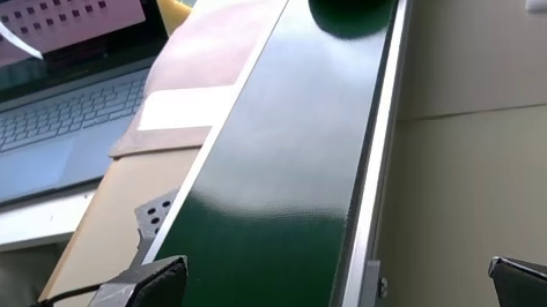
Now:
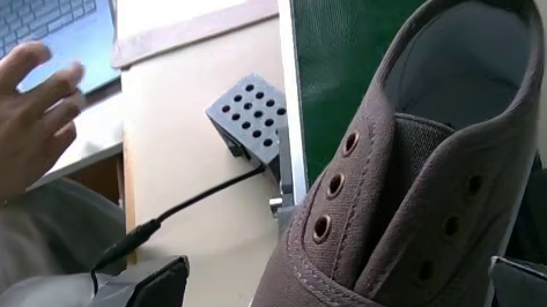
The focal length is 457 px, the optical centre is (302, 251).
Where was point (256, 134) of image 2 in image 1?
hidden
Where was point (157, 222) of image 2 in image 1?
[49, 302]
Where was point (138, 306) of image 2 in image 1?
on the gripper
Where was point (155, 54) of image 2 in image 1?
[143, 152]
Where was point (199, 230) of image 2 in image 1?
out of view
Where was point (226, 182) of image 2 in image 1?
hidden
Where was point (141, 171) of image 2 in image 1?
[77, 251]
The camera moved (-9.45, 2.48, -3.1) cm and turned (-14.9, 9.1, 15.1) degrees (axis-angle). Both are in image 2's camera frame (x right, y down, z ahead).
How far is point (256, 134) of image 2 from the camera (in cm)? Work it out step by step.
Same point in image 1: hidden, so can't triangulate
Depth: about 25.9 cm
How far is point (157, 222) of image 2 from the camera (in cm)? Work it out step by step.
Same point in image 1: (49, 302)
Lens distortion: small
With the camera's turn undone = (49, 302) rotated by (14.9, -9.1, -15.1) degrees = (-41, 263)
Disparity in x = -41 - 157 = -198 px
Pixels from centre = -41 - 302 = -343 px
Depth = (focal length * move right - pixels from centre * move ahead) / disparity = (457 * (-9.45) - (-343) * (-3.1)) / (-198) = (-4318.65 - 1063.3) / (-198) = -5381.95 / (-198) = 27.2 cm
